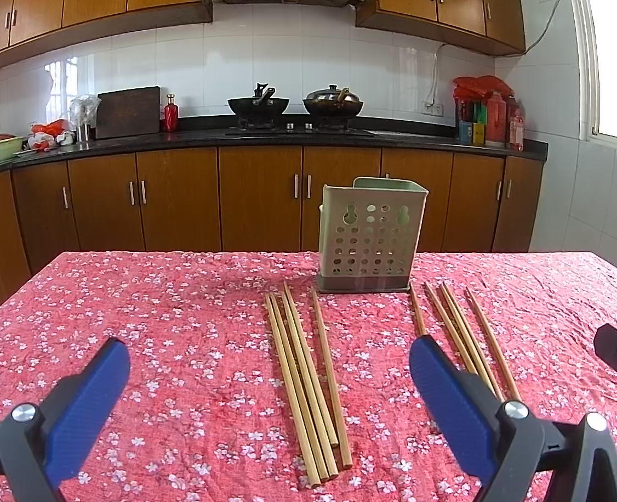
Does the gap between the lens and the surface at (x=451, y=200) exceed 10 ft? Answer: no
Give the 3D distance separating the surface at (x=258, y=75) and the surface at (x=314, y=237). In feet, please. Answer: 3.4 ft
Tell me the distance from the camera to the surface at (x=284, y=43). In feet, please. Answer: 5.7 ft
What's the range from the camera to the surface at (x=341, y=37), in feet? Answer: 5.8 ft
